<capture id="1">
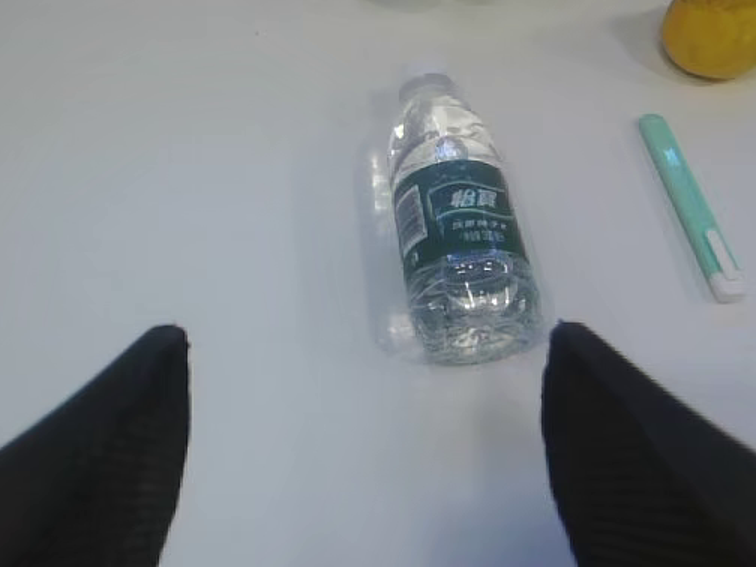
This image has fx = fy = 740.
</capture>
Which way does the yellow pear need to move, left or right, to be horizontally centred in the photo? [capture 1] left
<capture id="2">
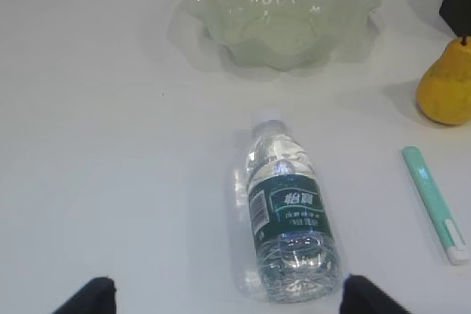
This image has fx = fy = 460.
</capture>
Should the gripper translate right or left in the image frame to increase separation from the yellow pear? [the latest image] left
